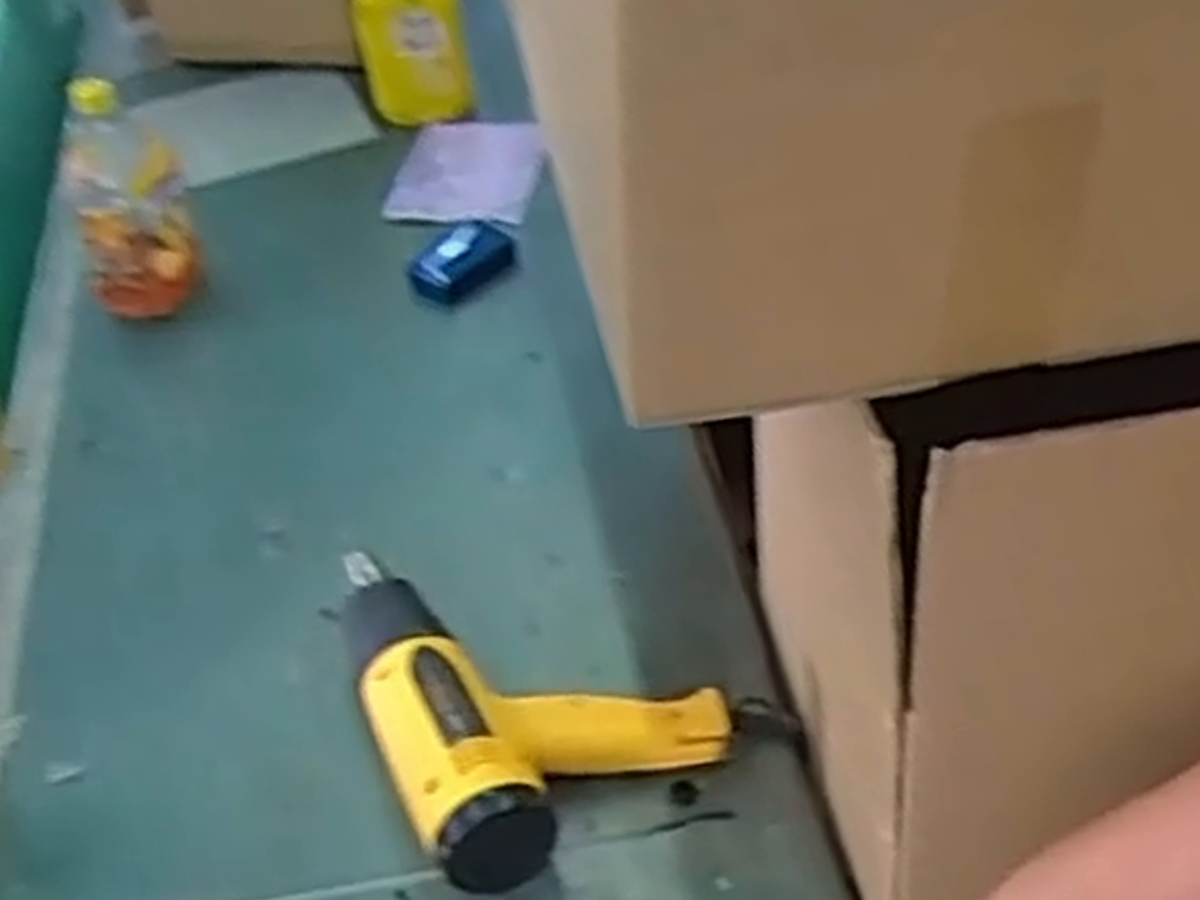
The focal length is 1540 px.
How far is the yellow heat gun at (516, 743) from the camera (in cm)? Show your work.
Opposite edges: (343, 563), (795, 732)
True size ≈ 30.1 cm
Apparent size = √((795 - 343)² + (732 - 563)²) = 483 px
Distance from the camera = focal length · true size / apparent size = 1540 · 30.1 / 483 = 96.0 cm
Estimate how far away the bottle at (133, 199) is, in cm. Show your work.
Opposite edges: (94, 76), (153, 320)
True size ≈ 22.1 cm
Apparent size = √((153 - 94)² + (320 - 76)²) = 251 px
Distance from the camera = focal length · true size / apparent size = 1540 · 22.1 / 251 = 135.6 cm
